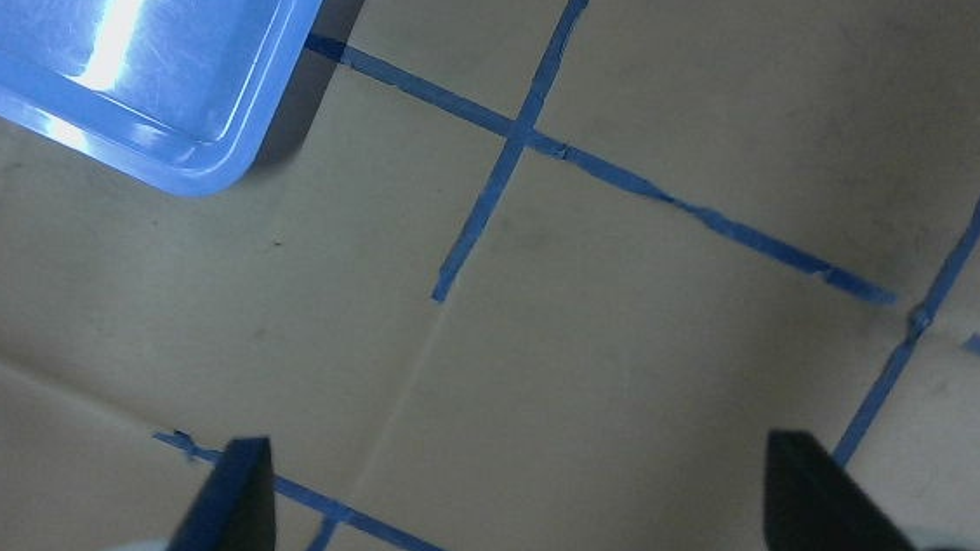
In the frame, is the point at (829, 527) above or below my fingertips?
Below.
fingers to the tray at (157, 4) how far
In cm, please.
33.0 cm.
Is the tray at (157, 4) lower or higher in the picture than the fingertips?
Higher.
